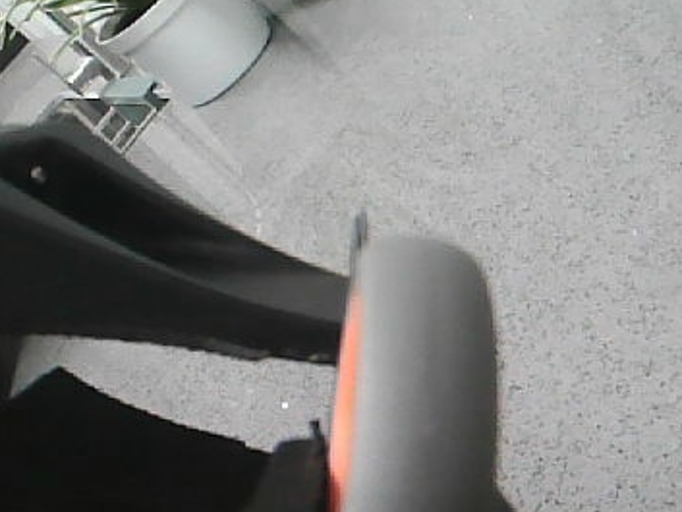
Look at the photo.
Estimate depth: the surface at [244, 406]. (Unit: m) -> 0.660
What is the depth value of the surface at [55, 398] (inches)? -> 6.8
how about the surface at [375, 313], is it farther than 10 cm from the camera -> No
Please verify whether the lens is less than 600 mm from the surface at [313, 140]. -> No
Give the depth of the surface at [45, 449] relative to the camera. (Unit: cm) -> 16.8
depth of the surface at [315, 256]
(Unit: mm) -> 733
